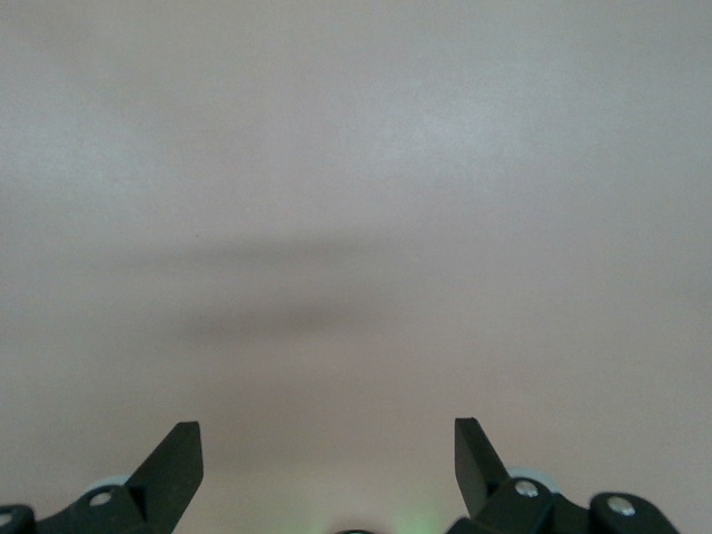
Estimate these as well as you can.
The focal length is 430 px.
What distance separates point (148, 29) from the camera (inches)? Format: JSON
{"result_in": 21.5}

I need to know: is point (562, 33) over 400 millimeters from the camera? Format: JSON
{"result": true}

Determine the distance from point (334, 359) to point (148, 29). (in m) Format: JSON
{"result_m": 0.506}

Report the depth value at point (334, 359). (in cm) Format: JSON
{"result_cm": 63.3}

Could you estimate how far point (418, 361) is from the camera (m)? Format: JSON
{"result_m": 0.628}

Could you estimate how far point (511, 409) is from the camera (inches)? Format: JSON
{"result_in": 25.2}

